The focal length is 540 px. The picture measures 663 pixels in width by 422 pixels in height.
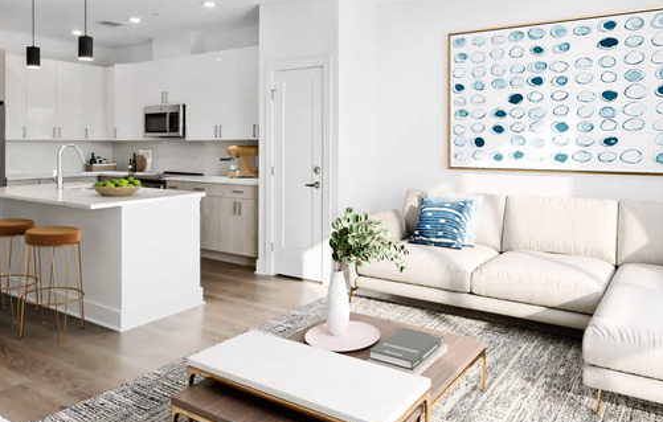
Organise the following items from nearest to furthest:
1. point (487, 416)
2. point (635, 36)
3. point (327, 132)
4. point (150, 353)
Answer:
point (487, 416) < point (150, 353) < point (635, 36) < point (327, 132)

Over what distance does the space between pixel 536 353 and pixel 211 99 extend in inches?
168

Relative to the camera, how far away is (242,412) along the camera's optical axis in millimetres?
1945

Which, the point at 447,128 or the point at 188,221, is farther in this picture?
the point at 447,128

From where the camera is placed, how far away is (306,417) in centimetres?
195

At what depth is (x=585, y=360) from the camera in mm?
2631

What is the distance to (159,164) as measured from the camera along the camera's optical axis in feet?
23.3

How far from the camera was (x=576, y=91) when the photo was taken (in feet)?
13.9

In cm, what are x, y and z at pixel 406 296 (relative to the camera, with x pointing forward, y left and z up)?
(412, -57, -65)

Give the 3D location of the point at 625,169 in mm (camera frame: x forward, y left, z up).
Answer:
(4120, -2213, 313)

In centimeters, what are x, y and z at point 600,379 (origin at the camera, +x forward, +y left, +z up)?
(259, -125, -78)

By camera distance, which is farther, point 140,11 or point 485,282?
point 140,11

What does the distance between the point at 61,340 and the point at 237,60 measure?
3.43 meters

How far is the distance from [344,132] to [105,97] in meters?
3.96

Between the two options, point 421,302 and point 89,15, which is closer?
point 421,302

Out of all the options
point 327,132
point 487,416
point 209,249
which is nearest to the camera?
point 487,416

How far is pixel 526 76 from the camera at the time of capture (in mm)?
4430

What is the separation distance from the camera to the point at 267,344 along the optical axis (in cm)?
232

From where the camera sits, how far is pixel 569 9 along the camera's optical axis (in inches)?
167

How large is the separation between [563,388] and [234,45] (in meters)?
4.94

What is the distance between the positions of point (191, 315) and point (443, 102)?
2.84 m

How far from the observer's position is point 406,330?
2.61 m

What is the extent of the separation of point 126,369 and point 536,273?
8.38 feet
